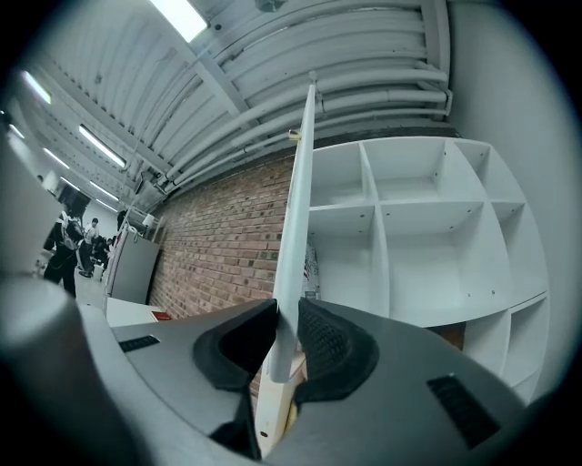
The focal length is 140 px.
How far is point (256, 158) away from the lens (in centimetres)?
136.9

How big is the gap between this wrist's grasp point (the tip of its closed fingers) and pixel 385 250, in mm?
294

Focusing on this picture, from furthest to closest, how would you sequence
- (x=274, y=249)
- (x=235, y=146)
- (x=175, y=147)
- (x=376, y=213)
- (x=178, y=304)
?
(x=175, y=147)
(x=235, y=146)
(x=178, y=304)
(x=274, y=249)
(x=376, y=213)

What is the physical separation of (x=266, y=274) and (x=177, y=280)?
106.9 centimetres

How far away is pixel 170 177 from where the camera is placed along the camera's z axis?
168.1 centimetres

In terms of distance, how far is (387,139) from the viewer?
0.429 meters

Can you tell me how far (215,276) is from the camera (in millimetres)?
913

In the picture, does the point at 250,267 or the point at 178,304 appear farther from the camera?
the point at 178,304

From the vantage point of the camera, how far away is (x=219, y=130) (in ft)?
3.474

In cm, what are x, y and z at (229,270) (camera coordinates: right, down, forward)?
(-41.1, 27.3, 87.6)

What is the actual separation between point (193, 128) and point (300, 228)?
2223 mm

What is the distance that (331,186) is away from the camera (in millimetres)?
731

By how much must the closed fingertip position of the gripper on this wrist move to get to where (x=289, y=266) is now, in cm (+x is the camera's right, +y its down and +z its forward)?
(0.7, -2.3, 0.8)

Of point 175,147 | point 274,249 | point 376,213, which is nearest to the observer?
point 376,213

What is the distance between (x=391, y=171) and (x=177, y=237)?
2122mm

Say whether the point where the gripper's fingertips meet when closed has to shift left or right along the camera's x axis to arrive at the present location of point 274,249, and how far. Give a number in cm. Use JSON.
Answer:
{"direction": "left", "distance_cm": 8.6}

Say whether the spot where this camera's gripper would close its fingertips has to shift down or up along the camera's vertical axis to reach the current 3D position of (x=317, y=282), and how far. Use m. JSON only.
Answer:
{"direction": "down", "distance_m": 0.158}

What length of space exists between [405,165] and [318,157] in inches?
16.45

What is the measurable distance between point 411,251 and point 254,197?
107.4 centimetres

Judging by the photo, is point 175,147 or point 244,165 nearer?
point 244,165

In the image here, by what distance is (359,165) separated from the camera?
57.7 cm

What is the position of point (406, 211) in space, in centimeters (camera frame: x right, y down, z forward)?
(35.8, -5.8, 34.8)

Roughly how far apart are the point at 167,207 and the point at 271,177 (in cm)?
256.9

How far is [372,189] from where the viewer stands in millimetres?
363

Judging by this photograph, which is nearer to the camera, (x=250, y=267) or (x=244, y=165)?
(x=250, y=267)

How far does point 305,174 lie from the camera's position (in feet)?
0.464

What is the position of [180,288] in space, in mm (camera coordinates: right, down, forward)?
(-1025, 546, 1036)
